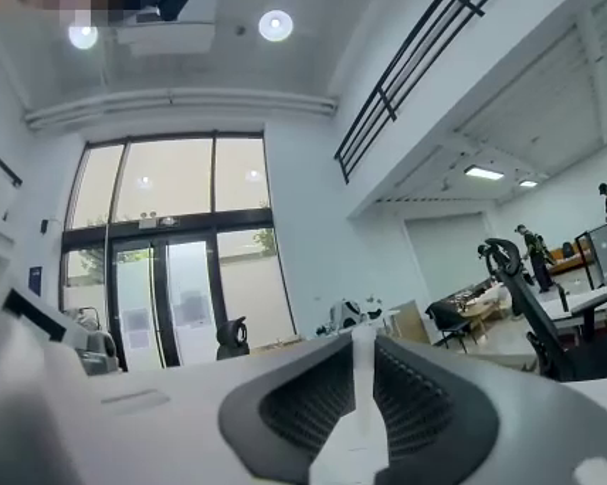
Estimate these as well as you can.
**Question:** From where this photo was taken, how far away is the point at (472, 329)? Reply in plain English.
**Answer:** The point at (472, 329) lies at roughly 2.49 m from the camera.

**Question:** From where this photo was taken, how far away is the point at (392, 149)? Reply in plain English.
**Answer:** The point at (392, 149) lies at roughly 2.16 m from the camera.

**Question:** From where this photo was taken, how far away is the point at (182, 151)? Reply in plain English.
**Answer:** The point at (182, 151) lies at roughly 3.56 m from the camera.

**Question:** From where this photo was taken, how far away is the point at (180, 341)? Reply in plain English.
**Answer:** The point at (180, 341) lies at roughly 2.71 m from the camera.

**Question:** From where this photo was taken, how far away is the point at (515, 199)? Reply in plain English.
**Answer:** The point at (515, 199) lies at roughly 3.38 m from the camera.

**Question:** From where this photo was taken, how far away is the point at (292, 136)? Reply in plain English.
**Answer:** The point at (292, 136) lies at roughly 3.78 m from the camera.

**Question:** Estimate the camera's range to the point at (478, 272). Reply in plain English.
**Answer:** From where the picture was taken, the point at (478, 272) is about 3.54 m away.

